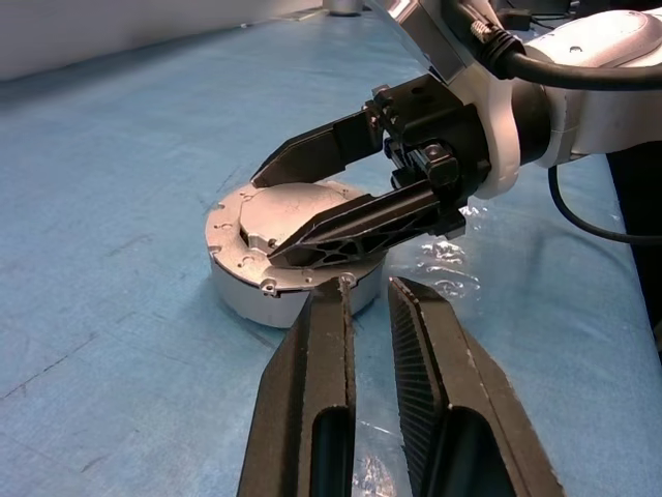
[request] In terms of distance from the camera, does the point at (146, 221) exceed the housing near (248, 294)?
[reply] Yes.
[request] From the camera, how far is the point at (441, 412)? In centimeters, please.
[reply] About 6 centimeters.
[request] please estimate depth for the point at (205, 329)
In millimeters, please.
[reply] About 199 millimeters.
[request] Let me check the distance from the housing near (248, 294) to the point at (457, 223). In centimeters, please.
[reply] About 10 centimeters.
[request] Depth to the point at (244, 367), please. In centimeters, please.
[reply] About 18 centimeters.
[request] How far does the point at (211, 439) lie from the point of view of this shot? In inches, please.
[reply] About 6 inches.
